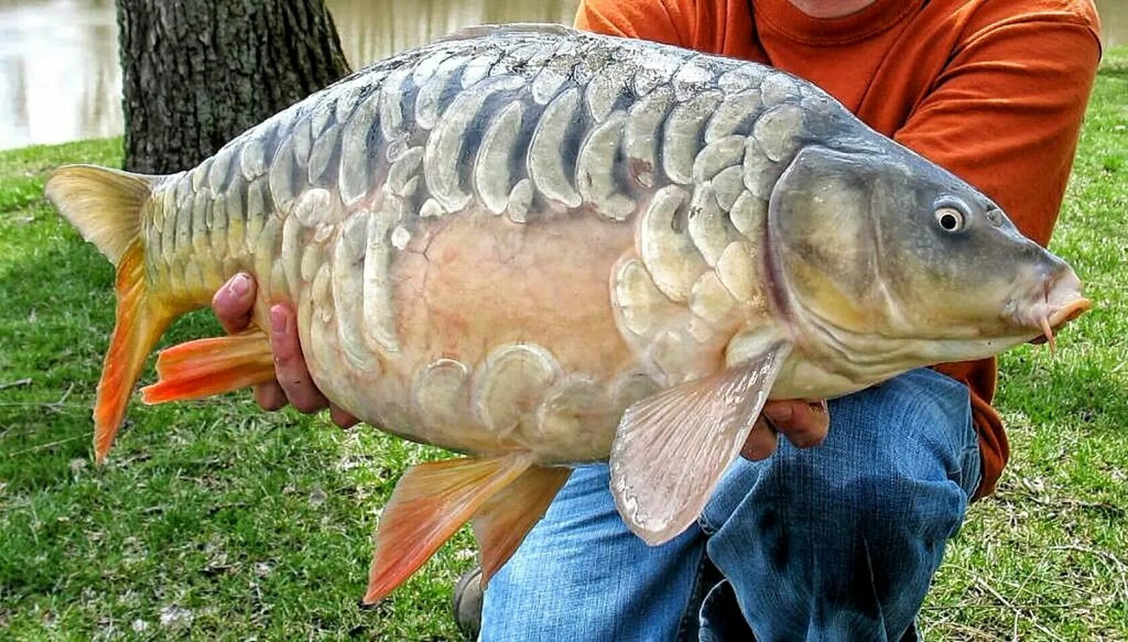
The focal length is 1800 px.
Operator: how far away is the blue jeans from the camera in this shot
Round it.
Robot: 1.2 m.
